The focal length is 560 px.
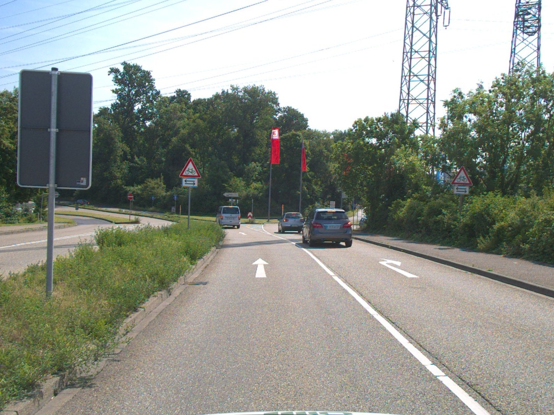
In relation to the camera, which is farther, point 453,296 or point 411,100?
point 411,100

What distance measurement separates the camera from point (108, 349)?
18.4 ft

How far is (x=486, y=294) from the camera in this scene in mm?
10559

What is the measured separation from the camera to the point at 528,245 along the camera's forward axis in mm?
17805

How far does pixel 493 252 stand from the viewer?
18.6 metres

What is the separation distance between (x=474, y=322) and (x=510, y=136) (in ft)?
69.6

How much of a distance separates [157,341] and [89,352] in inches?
49.7

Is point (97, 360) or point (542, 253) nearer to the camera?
point (97, 360)

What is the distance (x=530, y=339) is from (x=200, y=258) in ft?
29.9

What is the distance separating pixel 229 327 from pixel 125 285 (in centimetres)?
244

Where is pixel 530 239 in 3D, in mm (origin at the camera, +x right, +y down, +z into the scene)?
(7767, 926, 17117)

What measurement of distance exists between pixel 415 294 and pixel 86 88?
699 centimetres

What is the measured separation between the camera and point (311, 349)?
657 centimetres

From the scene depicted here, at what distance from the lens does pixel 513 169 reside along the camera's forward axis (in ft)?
93.5

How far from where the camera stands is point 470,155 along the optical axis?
87.9 ft

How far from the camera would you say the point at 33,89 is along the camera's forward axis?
6.69 metres

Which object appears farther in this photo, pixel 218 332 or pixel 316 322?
pixel 316 322

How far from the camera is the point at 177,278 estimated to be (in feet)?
31.5

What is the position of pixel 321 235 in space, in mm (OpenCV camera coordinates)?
(1761, 1046, 22018)

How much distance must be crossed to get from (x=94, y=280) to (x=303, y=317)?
3.39 meters

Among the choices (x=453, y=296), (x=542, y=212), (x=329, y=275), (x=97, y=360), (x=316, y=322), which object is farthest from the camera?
(x=542, y=212)

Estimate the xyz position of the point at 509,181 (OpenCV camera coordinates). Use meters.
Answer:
(11.87, -1.28, 28.56)

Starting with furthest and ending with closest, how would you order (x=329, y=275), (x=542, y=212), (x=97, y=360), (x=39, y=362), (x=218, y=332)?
(x=542, y=212), (x=329, y=275), (x=218, y=332), (x=97, y=360), (x=39, y=362)
